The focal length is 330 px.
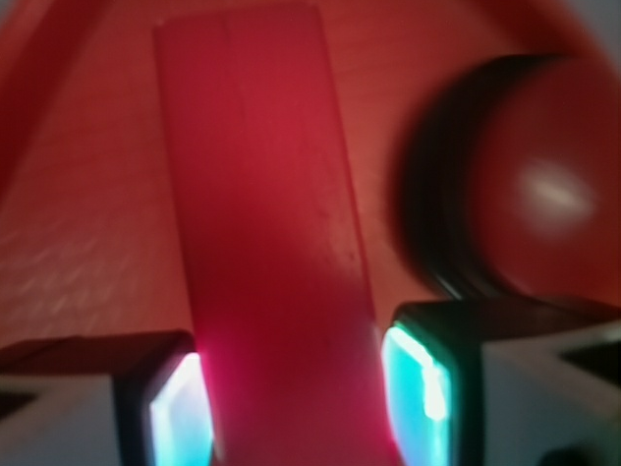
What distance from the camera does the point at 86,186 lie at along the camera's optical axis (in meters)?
0.090

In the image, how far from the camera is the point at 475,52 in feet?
0.353

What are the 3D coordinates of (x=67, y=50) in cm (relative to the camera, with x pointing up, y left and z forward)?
(5.3, 7.0, 8.4)

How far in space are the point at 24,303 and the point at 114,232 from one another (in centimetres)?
3.7

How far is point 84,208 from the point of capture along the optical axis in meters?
0.090

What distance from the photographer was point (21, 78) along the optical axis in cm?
7.8

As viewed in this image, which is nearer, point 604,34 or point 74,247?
point 74,247

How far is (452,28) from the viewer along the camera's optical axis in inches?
4.15

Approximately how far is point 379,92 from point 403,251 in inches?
2.04

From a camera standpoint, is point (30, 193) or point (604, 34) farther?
point (604, 34)

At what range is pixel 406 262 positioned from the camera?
0.362 feet

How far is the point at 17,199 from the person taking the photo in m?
0.086

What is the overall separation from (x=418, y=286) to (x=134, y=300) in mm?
93

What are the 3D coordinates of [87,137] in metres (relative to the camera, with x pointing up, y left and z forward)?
(0.028, 0.064, 0.088)

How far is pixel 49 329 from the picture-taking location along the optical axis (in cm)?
9.1

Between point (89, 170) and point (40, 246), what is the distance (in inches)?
1.08
